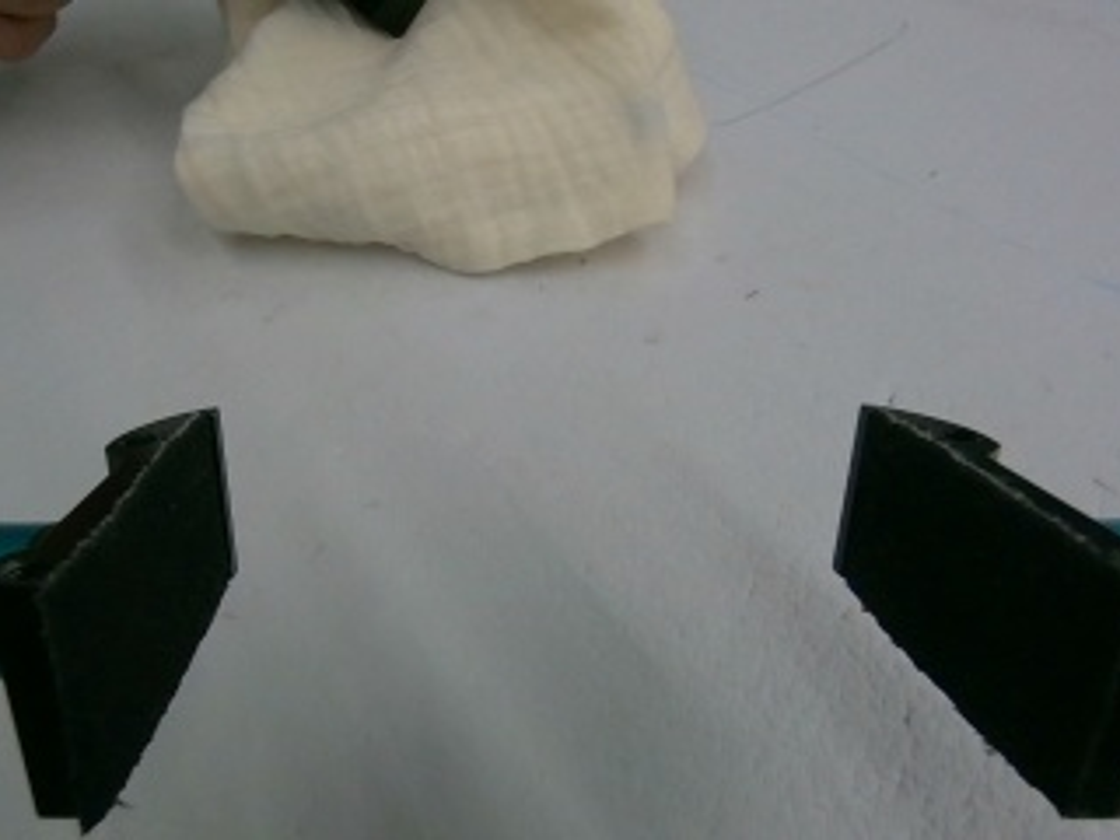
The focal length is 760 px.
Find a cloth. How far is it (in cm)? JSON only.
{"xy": [449, 141], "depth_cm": 18.7}
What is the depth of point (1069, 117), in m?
0.25
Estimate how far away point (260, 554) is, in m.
0.15
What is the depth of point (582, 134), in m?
0.19
